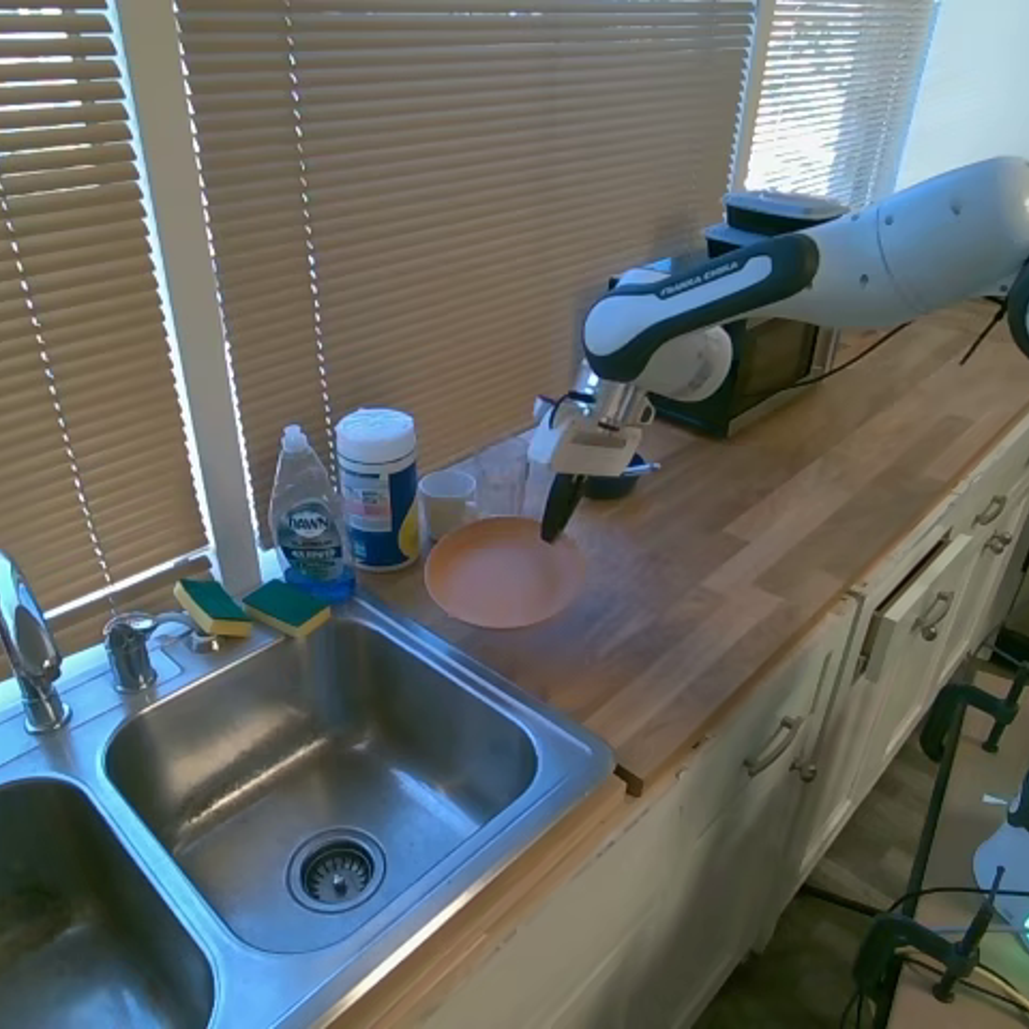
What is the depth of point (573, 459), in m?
1.021
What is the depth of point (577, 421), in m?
0.989
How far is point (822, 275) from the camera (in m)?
0.748
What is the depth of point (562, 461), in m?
1.006
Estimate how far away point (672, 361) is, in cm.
88.7
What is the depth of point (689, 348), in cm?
89.3
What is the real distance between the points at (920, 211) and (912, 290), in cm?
6.3
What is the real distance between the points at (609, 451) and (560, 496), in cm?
8.6
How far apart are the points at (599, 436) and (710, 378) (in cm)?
16.4
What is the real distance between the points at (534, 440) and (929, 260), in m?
0.429
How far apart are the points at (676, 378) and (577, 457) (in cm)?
16.5
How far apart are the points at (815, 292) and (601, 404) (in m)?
0.296
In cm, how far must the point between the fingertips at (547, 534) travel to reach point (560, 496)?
6.0
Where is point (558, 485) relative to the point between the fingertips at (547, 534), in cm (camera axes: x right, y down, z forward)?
0.9, -6.2, -3.3
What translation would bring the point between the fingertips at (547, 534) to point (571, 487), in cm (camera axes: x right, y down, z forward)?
2.5, -5.9, -3.5
